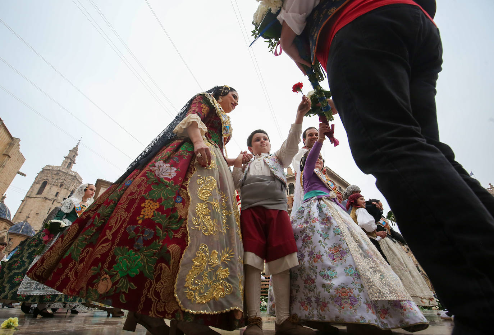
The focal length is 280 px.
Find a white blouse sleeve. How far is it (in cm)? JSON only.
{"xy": [187, 123], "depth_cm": 153.6}
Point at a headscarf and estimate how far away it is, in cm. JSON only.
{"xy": [168, 133], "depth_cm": 166.4}
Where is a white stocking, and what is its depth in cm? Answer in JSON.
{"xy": [281, 295], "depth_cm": 150.7}
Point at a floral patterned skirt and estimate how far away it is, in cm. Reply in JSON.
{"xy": [156, 244], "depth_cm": 113.3}
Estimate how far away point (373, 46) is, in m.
0.904
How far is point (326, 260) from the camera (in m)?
1.533
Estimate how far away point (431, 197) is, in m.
0.704
